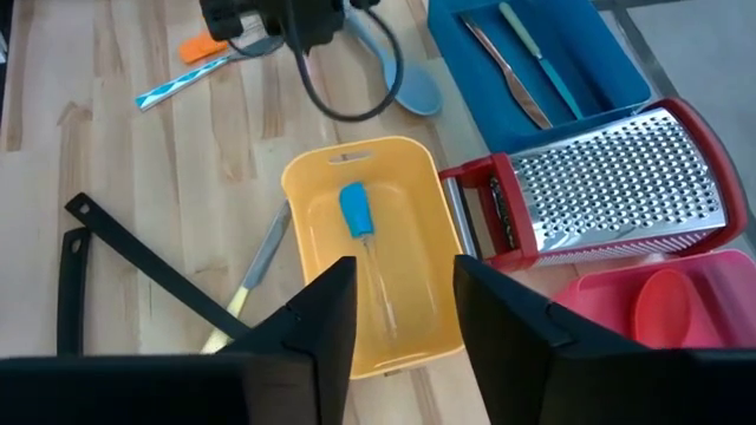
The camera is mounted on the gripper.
Question: In the camera's frame, what displacement brings the grey-blue spoon at column 406, row 80 to where the blue handle at column 358, row 213 is? Give left/right, up/down and forward/back.
Answer: left by 57 millimeters / down by 164 millimeters / back by 71 millimeters

Question: which direction should the gripper slide sideways so it gets farther from the pink-red spoon at column 662, row 300?
Answer: left

Question: Toward the pink-red spoon at column 662, row 300, does the grey-blue spoon at column 406, row 80 need to move up or down in the image?
Answer: down

Question: Would advancing the gripper 370 millimeters along its pointing direction carry the fingertips beyond the point level with the pink-red spoon at column 662, row 300? Reply YES or NO.
Answer: YES

